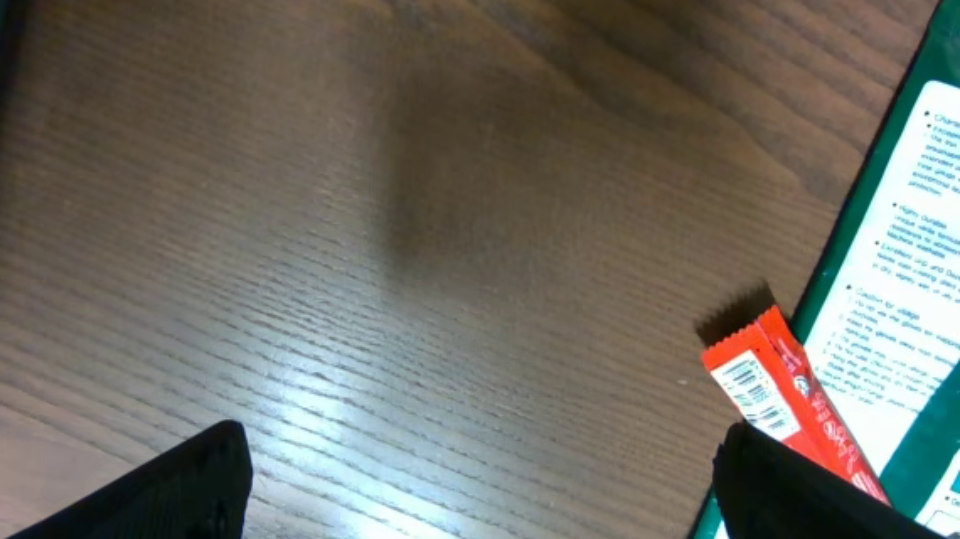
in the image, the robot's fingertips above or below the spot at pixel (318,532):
above
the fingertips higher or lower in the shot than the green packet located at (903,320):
lower
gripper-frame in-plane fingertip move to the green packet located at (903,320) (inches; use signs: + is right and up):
6.0, -1.3
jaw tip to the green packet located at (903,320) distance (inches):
7.2
